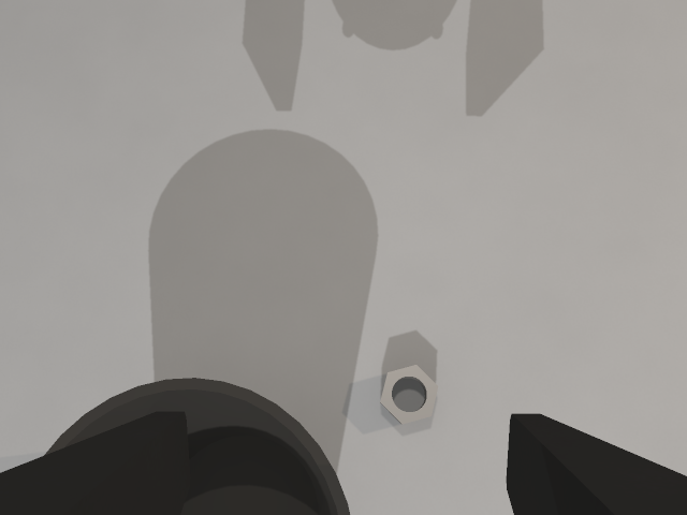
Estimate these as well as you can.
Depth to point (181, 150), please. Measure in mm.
roughly 258 mm
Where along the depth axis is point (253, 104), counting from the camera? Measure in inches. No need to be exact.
roughly 10 in
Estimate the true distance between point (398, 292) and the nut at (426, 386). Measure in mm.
roughly 40 mm
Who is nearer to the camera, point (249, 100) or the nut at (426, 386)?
the nut at (426, 386)
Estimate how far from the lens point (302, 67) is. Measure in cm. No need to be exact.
roughly 27 cm
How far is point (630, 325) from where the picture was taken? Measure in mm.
roughly 226 mm
